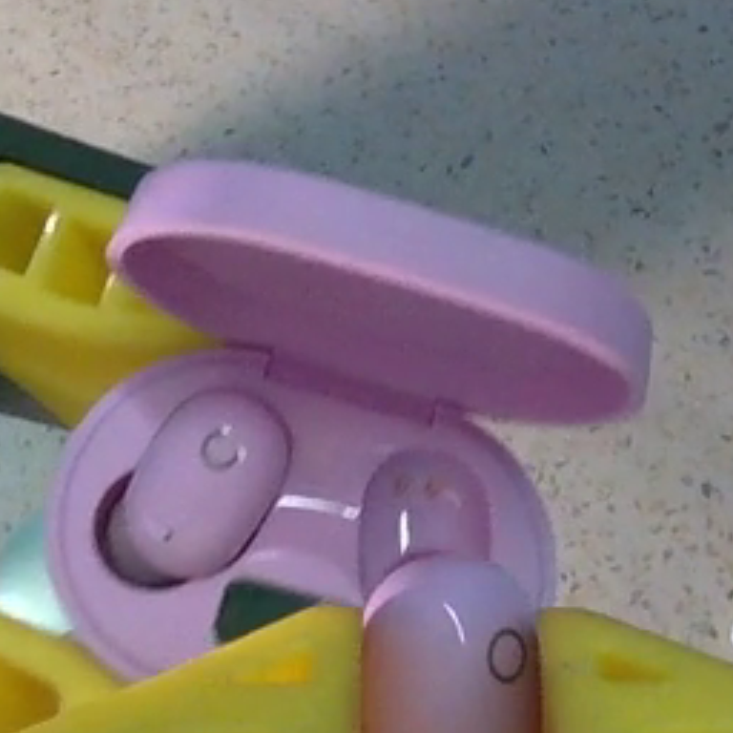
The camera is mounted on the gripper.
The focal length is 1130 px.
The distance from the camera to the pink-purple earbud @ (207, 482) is 12.1cm.
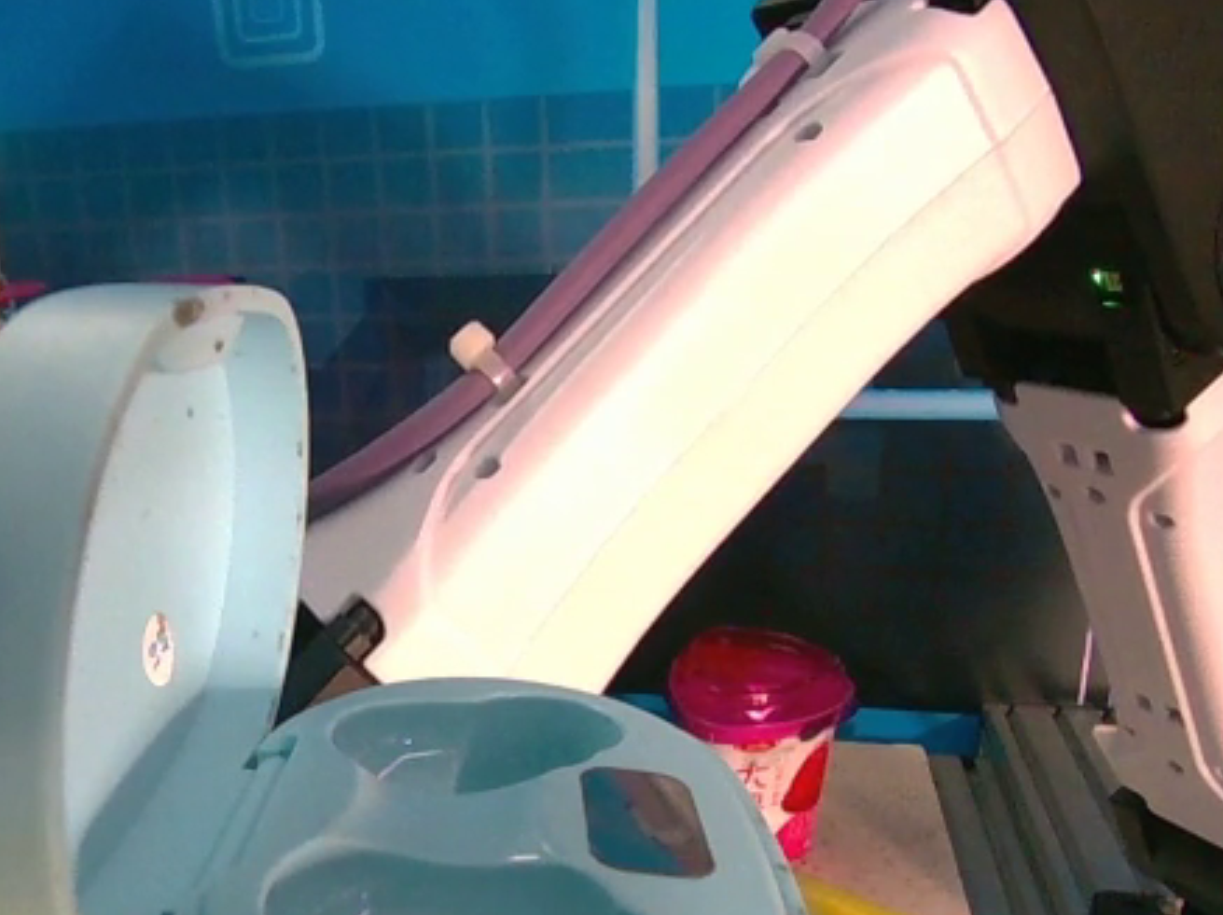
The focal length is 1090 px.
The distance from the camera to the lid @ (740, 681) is 54.8cm.
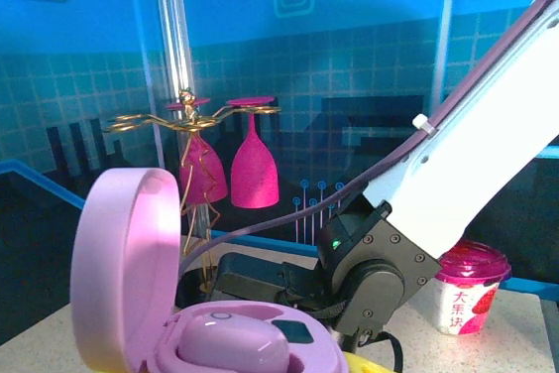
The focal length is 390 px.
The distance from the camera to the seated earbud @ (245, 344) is 6.7cm.
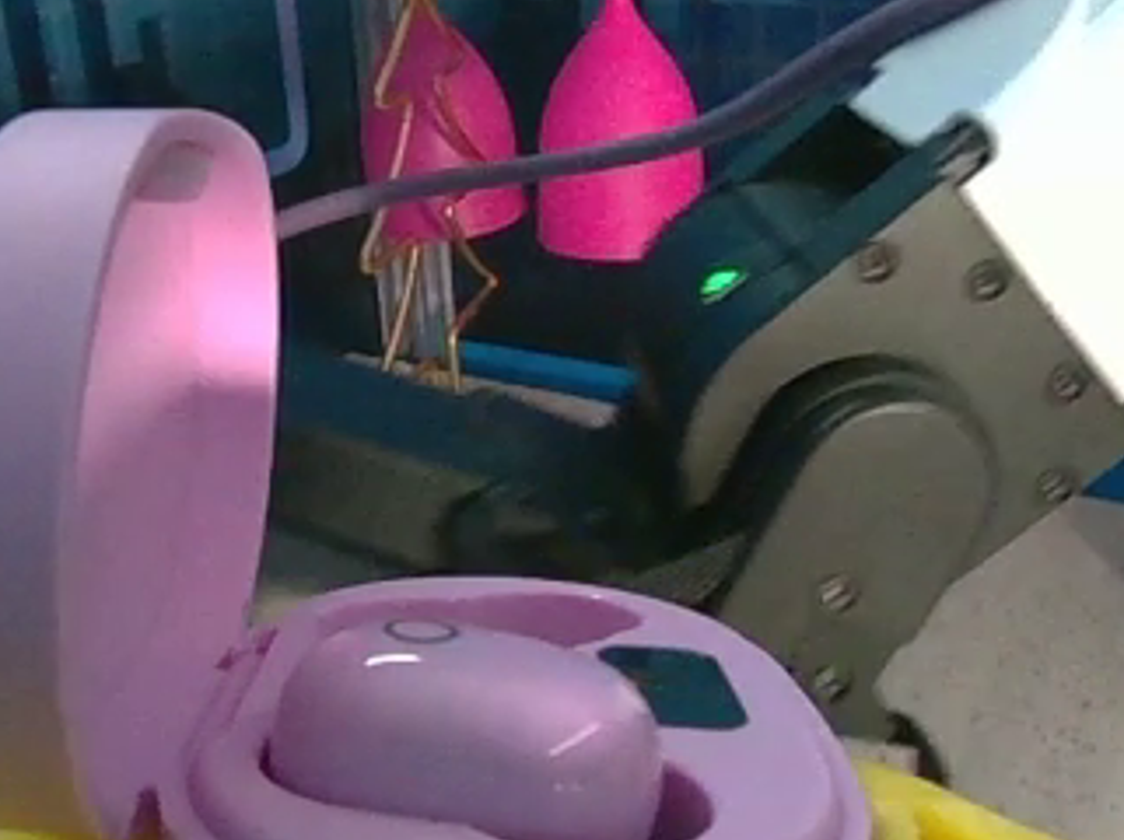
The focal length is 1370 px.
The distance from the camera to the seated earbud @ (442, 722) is 7.5cm.
